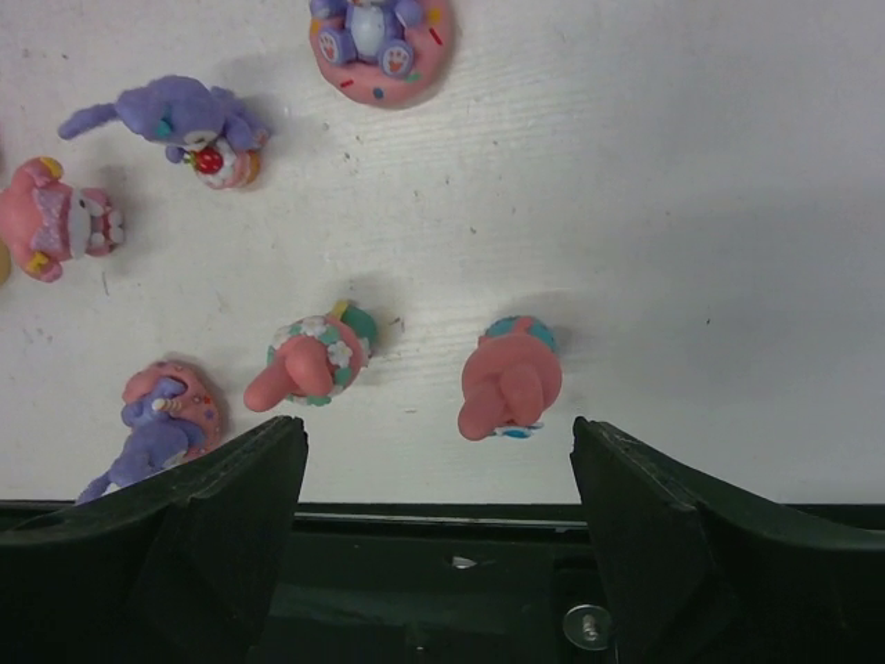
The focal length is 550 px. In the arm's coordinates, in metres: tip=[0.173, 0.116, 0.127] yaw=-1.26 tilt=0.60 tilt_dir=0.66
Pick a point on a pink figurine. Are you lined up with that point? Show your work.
Pink figurine: pixel (512, 379)
Where the gripper would land if it went straight down: (491, 291)
Error right in the image ≈ 0.017 m
Error up in the image ≈ -0.020 m
Image right, in the arm's axes = (cos(yaw), sin(yaw)) = (cos(-1.26), sin(-1.26)) = (0.306, -0.952)
Image up, in the arm's axes = (-sin(yaw), cos(yaw)) = (0.952, 0.306)
Move = error right × image right + error up × image up = 0.017 × (0.306, -0.952) + (-0.020) × (0.952, 0.306) = (-0.014, -0.022) m
Goal = tip + move = (0.173, 0.116) + (-0.014, -0.022) = (0.159, 0.094) m
Distance to move = √((-0.014)² + (-0.022)²) = 0.026 m
Lined up (within 0.02 m)? 0.026 ≥ 0.02, so no
